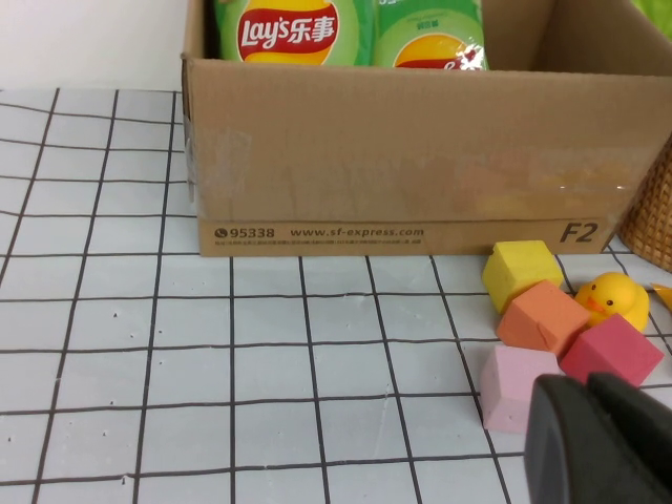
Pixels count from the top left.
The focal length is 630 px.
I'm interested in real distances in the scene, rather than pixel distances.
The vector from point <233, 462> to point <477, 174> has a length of 0.237 meters.
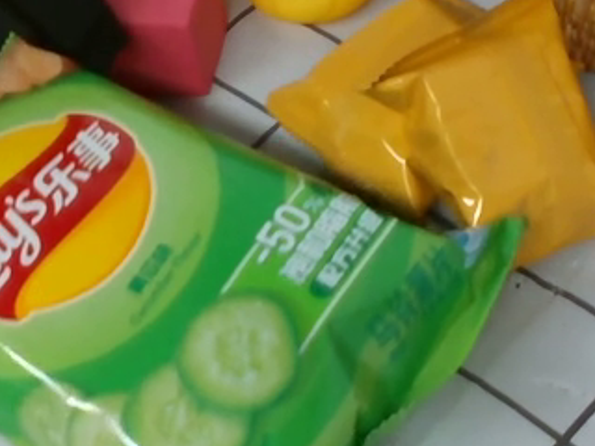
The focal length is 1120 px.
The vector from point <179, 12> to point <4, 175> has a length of 0.098 meters.
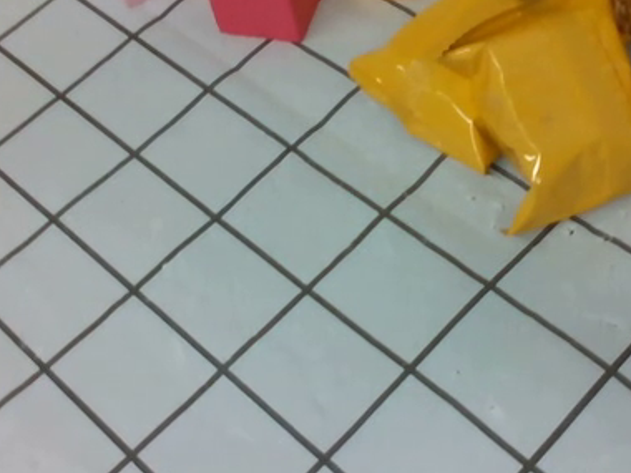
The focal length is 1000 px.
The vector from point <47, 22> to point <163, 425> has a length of 0.205 meters.
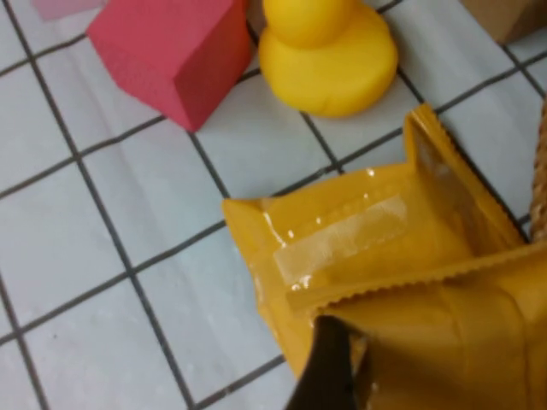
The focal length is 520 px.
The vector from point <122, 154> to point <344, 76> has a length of 0.085 meters.
